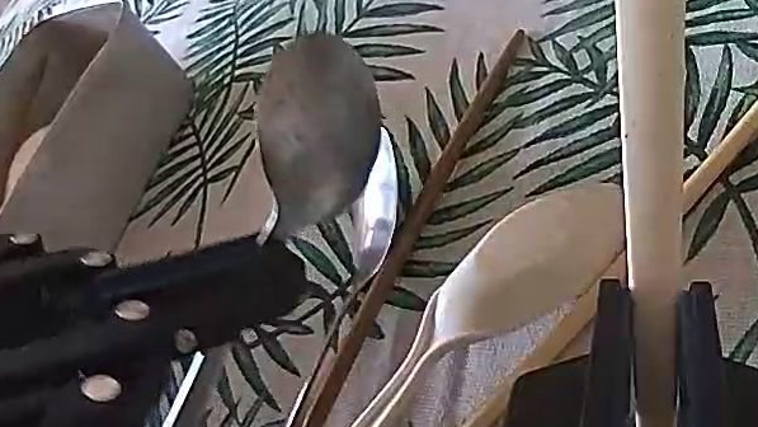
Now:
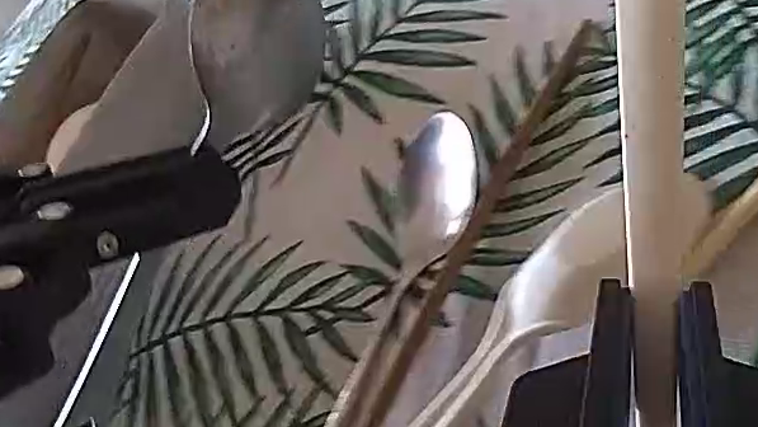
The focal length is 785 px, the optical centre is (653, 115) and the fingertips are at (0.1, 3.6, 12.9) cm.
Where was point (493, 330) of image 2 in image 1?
[419, 341]
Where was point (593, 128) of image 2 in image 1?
[522, 139]
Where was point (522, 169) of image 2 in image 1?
[453, 182]
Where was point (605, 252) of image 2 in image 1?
[529, 262]
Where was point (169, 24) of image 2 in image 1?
[120, 47]
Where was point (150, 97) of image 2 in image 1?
[102, 118]
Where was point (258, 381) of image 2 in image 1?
[205, 395]
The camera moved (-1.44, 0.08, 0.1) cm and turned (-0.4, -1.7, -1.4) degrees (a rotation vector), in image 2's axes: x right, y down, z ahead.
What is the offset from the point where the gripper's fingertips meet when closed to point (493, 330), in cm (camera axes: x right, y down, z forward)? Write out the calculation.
Match in image 1: (419, 341)
Lens distortion: too large to triangulate
Estimated depth: about 18.8 cm
Right of the camera: about -4.0 cm
Down from the camera: about 5.4 cm
From the fingertips = (right, down, depth) - fingertips = (-4.0, 5.4, 18.8) - (0.1, 3.6, 12.9) = (-4.1, 1.8, 5.9) cm
Is that point where the fingertips would close? no
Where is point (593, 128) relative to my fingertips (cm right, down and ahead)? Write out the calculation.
Match in image 1: (522, 139)
Lens distortion: small
Corrected for the turn = (522, 139) rotated by (0.4, 1.7, 1.4) degrees = (545, 131)
Parallax in x = 545 - 593 = -48 px
Pixels from centre = 545 - 653 = -108 px
Depth = (focal length * move right - pixels from centre * move ahead) / parallax = (785 * (-1.44) - (-108) * 0.1) / (-48) = (-1130.4 - (-10.8)) / (-48) = -1119.6 / (-48) = 23.3 cm
Right of the camera = (x - centre x) * depth / focal length = (593 - 653) * 23.3 / 785 = -1.8 cm
Down from the camera = (y - centre y) * depth / focal length = (128 - 115) * 23.3 / 785 = 0.4 cm
From the fingertips = (right, down, depth) - fingertips = (-1.8, 0.4, 23.3) - (0.1, 3.6, 12.9) = (-1.9, -3.2, 10.4) cm
Is that point where the fingertips would close? no
